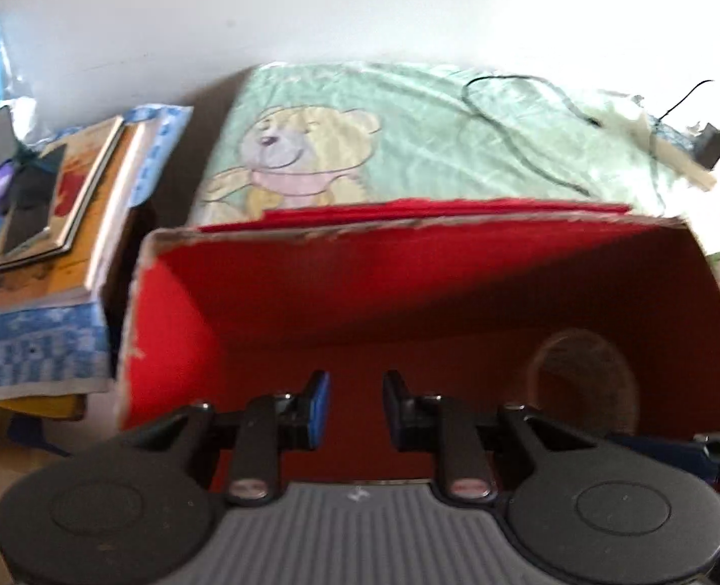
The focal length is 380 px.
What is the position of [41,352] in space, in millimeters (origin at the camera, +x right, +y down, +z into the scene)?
(-293, 57, 249)

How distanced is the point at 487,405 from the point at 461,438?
0.177m

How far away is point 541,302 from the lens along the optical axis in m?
0.230

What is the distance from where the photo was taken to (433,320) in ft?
0.764

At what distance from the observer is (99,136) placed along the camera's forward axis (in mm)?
349

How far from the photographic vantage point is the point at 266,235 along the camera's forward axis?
145 millimetres

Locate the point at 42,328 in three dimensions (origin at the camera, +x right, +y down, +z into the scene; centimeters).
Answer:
(-29.5, 3.5, 25.5)

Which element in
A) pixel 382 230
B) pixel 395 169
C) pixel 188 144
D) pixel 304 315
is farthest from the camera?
pixel 188 144

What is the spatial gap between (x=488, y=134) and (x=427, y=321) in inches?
10.87

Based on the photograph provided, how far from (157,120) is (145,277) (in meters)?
0.395

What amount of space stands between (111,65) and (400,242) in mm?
575

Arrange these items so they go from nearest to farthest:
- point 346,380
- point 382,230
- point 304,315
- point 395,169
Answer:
point 382,230
point 304,315
point 346,380
point 395,169

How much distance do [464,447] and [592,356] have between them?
18.2cm

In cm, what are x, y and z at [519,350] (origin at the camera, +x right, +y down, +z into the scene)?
(11.6, 4.2, 25.6)

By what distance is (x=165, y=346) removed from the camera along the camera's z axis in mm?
143

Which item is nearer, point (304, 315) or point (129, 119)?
point (304, 315)

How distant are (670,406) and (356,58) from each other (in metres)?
0.547

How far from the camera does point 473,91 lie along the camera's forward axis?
0.438 meters

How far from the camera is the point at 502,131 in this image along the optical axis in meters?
0.395

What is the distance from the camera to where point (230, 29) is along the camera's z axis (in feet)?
1.335

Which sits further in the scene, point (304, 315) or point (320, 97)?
point (320, 97)

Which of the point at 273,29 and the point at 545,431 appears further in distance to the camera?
the point at 273,29

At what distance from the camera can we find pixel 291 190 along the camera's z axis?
331mm
